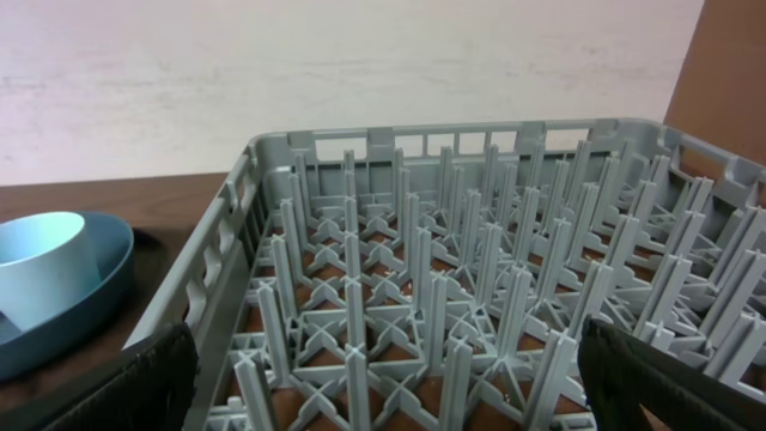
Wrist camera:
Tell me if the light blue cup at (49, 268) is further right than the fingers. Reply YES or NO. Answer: NO
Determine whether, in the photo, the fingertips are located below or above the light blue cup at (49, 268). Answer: Below
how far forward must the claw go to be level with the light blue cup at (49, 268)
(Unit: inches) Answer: 6.3 inches
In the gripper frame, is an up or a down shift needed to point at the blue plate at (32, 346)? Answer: Down
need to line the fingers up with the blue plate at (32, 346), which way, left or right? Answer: Left
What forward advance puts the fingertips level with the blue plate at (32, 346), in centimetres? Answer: 13.5 centimetres
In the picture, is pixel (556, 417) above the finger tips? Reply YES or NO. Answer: NO
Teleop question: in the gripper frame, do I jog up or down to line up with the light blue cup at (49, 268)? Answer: Down
